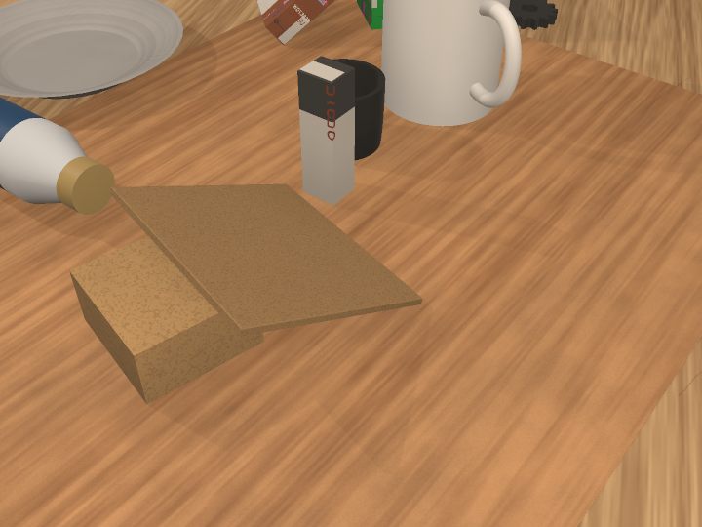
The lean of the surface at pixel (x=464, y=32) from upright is 0 degrees.
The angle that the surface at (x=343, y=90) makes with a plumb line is 0 degrees.
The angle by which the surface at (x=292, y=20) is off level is 90 degrees.
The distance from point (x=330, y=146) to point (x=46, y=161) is 15.7 cm.
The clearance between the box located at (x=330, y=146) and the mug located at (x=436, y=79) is 8.5 cm.
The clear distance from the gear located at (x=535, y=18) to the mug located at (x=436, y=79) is 8.8 cm.
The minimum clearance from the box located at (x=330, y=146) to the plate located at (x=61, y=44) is 15.5 cm.
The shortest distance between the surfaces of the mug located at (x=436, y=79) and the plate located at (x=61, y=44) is 14.9 cm.
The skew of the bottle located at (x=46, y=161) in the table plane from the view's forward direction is 55 degrees.
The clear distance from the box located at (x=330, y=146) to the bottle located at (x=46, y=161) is 10.8 cm.
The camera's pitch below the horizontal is 42 degrees.
